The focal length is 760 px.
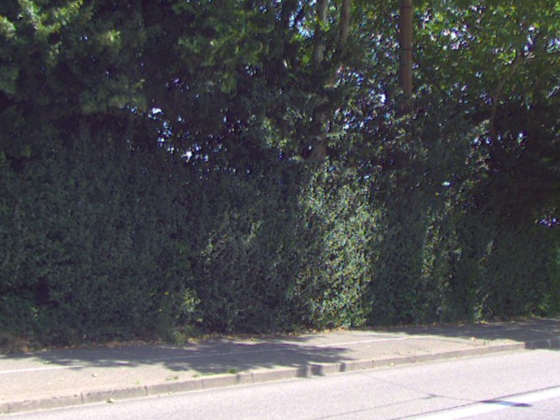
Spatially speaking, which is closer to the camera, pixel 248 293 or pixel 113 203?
pixel 113 203

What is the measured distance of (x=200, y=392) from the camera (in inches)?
384

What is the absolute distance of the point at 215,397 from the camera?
954cm

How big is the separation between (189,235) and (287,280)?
2879 millimetres

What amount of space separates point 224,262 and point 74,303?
3.52m

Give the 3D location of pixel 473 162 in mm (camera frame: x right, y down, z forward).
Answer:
(5016, -1167, 21180)

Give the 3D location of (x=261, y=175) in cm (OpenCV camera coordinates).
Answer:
(-42, -72, 1693)

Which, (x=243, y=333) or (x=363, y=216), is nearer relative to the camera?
(x=243, y=333)

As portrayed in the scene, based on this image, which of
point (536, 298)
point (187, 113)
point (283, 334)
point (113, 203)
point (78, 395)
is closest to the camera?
point (78, 395)

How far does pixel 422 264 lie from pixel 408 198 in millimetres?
1694

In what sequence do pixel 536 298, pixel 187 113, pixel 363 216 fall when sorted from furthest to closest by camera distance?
pixel 536 298
pixel 363 216
pixel 187 113

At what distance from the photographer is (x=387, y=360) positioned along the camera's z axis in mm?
13671

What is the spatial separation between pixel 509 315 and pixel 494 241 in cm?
243

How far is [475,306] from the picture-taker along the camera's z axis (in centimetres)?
2264

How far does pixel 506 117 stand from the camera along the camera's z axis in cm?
2676

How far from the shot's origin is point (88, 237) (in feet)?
43.2

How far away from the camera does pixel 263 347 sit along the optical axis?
13.9 meters

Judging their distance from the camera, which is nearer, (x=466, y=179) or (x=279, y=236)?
(x=279, y=236)

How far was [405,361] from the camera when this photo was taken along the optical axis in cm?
1398

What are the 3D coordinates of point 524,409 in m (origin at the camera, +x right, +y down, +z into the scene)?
(2.78, 2.22, 9.07)

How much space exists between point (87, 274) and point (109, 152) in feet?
7.53

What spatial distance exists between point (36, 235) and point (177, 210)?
3244 millimetres

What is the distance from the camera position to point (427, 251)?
20554 millimetres
